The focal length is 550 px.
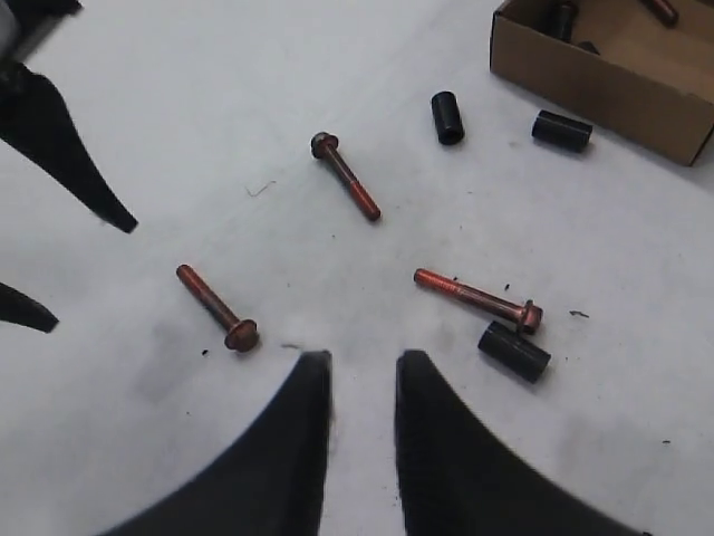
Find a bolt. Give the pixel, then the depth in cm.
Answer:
(479,299), 30.6 cm

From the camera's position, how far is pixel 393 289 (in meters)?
0.33

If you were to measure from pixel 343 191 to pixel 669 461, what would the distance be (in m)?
0.23

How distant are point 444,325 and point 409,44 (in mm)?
232

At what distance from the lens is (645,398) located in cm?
28.0

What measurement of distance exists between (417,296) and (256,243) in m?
0.11

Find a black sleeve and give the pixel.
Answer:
[513,352]

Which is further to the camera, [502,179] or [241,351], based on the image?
[502,179]

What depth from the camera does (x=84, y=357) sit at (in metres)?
0.33

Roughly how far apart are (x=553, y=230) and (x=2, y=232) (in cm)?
36.8

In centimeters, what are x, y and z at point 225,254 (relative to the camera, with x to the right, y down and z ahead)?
(-8.7, 0.6, 35.2)

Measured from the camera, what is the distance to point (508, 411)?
28.5 centimetres

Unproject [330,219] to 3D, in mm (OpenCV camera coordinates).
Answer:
(-19, -16, 356)

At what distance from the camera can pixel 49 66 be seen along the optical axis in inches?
18.19

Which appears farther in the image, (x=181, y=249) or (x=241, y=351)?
(x=181, y=249)

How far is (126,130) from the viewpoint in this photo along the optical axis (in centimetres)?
41.6

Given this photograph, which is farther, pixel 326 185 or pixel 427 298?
pixel 326 185

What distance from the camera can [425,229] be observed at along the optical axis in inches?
13.52

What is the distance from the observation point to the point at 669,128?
1.095ft
